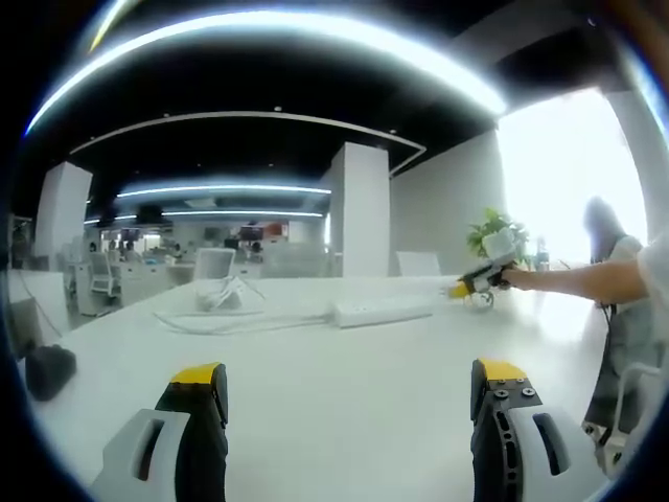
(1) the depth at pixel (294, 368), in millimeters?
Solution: It's 212 mm away.
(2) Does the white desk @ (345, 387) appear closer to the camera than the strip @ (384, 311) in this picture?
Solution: yep
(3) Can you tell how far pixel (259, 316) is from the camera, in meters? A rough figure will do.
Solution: Maybe 0.36 m.
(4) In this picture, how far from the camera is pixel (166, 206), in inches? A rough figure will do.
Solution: The depth is 150 in.
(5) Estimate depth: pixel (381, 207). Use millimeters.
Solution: Roughly 3362 mm.
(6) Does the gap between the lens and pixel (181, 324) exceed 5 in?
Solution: yep
